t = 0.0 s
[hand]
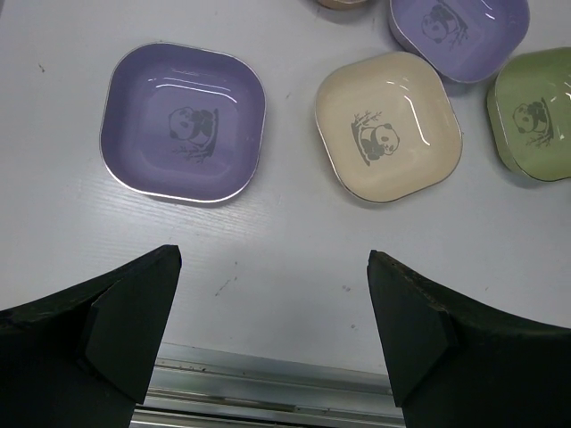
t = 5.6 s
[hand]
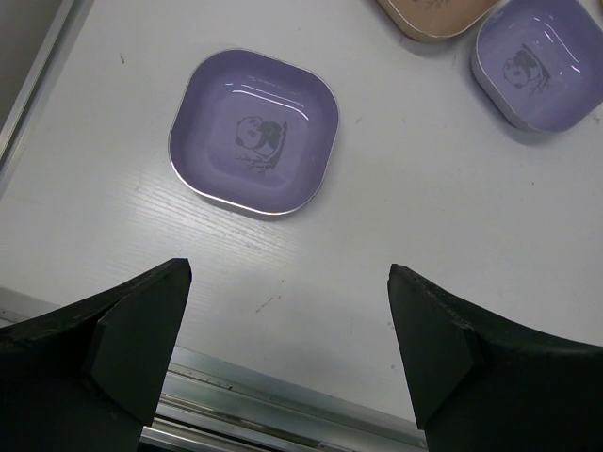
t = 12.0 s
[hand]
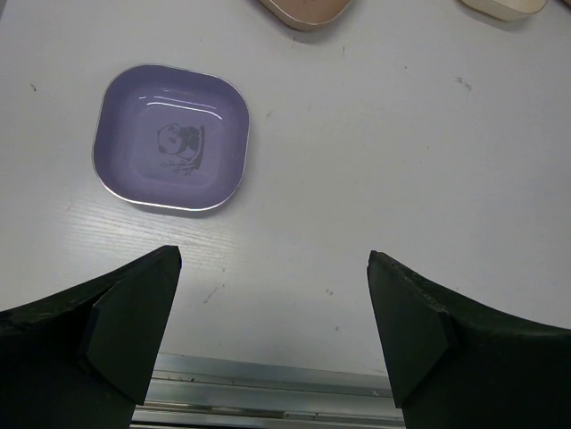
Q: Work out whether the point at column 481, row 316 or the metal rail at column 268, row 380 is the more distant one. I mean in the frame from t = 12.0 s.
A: The metal rail at column 268, row 380.
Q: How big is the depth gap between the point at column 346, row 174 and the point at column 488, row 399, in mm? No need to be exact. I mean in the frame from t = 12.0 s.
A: About 345 mm.
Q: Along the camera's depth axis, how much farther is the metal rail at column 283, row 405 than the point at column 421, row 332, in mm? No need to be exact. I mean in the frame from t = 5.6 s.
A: About 246 mm.
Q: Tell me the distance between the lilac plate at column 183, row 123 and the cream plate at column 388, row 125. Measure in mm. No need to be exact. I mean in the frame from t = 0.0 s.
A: About 218 mm.
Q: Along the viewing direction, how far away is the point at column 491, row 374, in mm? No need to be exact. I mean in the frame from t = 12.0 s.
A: About 61 mm.
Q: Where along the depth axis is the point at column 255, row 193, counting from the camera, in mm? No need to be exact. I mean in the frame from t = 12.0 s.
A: About 383 mm.
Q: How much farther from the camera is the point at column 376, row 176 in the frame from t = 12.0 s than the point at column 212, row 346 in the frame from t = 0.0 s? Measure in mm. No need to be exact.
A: 75 mm.
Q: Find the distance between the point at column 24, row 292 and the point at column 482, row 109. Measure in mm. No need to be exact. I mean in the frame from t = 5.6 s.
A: About 488 mm.
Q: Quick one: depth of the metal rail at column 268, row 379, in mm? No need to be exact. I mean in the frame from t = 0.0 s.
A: About 355 mm.
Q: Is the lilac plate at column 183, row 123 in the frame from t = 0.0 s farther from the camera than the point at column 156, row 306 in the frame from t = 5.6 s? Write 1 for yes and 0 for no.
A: 1
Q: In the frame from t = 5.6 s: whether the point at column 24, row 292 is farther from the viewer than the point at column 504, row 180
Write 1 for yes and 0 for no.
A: 0
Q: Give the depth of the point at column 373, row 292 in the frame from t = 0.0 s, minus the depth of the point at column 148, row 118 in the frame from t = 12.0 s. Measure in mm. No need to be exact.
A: -227 mm.
